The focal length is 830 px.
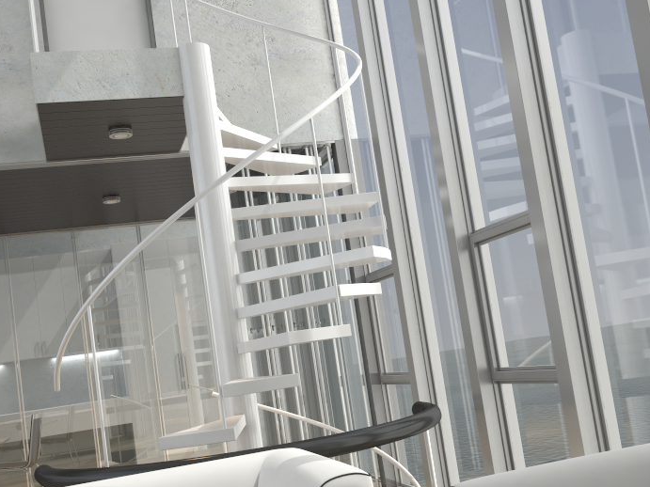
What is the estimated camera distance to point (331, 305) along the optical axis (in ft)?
21.0

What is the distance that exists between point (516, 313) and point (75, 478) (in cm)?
233

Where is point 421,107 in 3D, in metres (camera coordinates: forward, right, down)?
(5.21, 0.60, -0.84)

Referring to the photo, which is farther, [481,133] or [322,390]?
[322,390]

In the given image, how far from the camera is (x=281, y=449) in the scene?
3373mm

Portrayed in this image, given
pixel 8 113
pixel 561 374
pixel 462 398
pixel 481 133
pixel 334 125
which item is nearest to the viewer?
pixel 561 374

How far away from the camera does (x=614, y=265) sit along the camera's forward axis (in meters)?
3.52

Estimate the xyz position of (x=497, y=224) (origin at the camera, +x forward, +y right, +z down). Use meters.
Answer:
(4.43, 0.91, -0.10)

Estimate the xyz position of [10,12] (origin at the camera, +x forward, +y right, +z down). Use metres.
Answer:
(6.02, -2.26, -1.66)

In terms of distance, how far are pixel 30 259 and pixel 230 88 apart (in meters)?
3.33

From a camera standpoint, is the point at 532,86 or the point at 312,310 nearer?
the point at 532,86

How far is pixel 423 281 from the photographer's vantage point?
17.9 ft

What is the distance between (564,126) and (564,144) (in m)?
0.08

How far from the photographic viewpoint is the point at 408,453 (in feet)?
19.7

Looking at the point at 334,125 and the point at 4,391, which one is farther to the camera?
the point at 4,391

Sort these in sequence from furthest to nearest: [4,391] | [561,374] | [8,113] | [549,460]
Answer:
1. [4,391]
2. [8,113]
3. [549,460]
4. [561,374]

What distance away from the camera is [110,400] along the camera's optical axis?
8376mm

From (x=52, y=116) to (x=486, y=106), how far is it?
8.33ft

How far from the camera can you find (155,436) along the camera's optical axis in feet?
27.8

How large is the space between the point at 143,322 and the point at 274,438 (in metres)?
2.95

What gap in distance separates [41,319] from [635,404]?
6397mm

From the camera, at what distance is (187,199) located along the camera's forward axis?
7952 mm

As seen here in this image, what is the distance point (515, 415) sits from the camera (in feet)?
14.6
